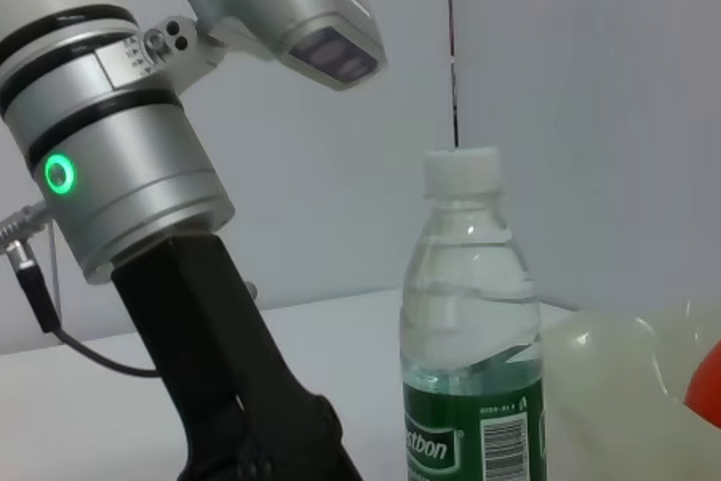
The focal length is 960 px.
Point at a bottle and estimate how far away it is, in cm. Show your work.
Position in the image: (472, 355)
Opposite edges: (402, 366), (542, 360)
Span in the image = sqrt((542 - 402)**2 + (366 - 360)**2) = 140 px
Physical span ~ 5.8 cm
Distance from the camera = focal length * physical span / span in the image = 960 * 5.8 / 140 = 39.8 cm
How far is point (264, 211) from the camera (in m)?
0.939
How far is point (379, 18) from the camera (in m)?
0.962
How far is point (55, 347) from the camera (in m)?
0.852
